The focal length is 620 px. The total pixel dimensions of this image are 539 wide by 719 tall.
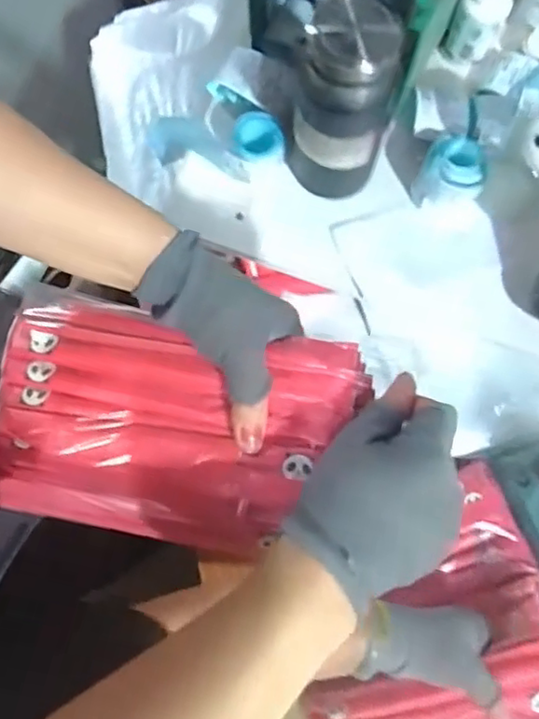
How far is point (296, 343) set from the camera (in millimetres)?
391

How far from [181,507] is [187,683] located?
117mm

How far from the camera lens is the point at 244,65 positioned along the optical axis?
60.4 centimetres

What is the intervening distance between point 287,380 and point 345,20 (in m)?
0.258

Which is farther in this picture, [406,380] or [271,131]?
[271,131]

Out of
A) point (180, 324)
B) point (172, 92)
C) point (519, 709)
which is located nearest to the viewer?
point (180, 324)

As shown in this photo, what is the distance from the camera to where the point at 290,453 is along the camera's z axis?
375 mm

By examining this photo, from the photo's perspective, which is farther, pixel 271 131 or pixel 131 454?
pixel 271 131

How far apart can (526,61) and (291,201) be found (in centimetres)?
28.5

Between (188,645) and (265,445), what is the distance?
0.383 ft

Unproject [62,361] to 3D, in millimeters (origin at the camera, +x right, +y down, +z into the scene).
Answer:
(-137, -1, 410)

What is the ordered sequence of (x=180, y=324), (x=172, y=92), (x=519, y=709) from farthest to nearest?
(x=172, y=92) > (x=519, y=709) > (x=180, y=324)

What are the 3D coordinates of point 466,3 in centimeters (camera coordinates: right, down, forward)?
(18.8, -34.1, 54.4)

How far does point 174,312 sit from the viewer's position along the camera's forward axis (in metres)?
0.371

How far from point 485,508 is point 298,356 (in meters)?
0.350

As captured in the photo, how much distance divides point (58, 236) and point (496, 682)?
48.9 cm

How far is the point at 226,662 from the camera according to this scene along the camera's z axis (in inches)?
11.38

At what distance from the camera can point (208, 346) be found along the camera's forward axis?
37.1cm

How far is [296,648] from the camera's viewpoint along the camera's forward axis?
0.995 feet

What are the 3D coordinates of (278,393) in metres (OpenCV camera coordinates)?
(0.005, 0.017, 0.381)

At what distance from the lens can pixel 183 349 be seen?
0.394m

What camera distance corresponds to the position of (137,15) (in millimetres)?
1002

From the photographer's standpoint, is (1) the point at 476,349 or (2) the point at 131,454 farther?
(1) the point at 476,349
